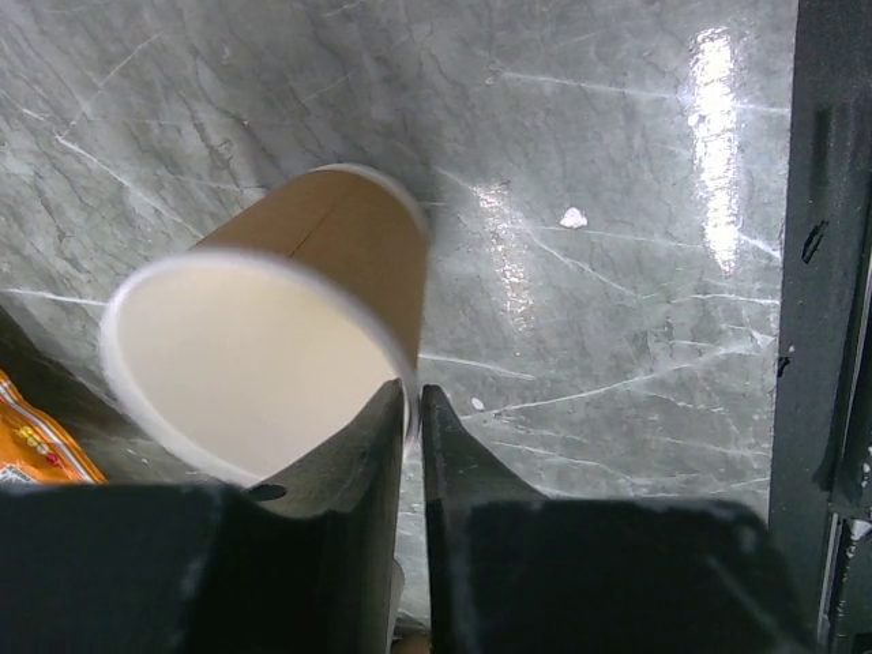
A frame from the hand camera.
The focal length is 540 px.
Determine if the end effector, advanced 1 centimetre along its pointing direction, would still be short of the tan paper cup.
Yes
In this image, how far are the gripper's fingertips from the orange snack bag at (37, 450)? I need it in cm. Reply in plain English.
Distance from the claw tips to the orange snack bag is estimated at 23.6 centimetres.
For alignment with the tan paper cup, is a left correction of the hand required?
Yes
